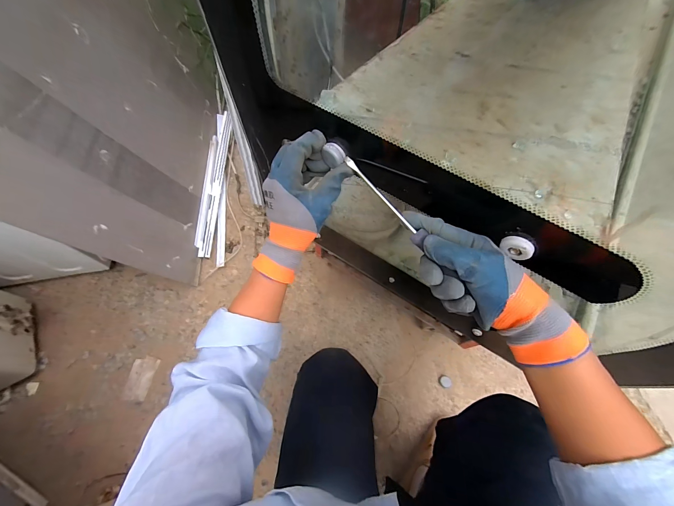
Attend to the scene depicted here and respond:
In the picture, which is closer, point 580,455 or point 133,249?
point 580,455

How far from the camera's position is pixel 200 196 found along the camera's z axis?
1.071m

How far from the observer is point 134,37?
92.6 cm

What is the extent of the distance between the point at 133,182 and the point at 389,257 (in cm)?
78.3

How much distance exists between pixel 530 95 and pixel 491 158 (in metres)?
0.159

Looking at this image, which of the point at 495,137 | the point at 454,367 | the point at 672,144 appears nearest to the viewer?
the point at 495,137

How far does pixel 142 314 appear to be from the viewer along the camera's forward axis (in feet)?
3.019

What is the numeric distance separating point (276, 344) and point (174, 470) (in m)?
0.178

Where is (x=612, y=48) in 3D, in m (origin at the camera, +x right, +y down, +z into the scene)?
(0.453, -0.336, 0.465)

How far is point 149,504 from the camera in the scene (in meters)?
0.201

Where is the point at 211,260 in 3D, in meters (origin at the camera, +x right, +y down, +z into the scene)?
(-0.442, 0.026, 1.001)

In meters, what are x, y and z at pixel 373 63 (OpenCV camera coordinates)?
(0.053, -0.275, 0.412)

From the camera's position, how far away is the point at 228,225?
105.5 centimetres

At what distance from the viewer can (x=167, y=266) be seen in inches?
35.37

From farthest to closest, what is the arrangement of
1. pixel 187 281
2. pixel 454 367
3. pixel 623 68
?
pixel 187 281
pixel 454 367
pixel 623 68

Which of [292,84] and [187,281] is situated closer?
[292,84]

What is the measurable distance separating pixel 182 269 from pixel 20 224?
391mm

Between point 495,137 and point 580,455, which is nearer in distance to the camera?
point 580,455

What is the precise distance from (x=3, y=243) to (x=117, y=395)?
54.2cm

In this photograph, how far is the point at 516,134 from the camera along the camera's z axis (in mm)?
337

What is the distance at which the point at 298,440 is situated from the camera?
58.5cm

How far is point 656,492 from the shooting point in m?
0.218

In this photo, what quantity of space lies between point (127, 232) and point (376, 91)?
2.496ft
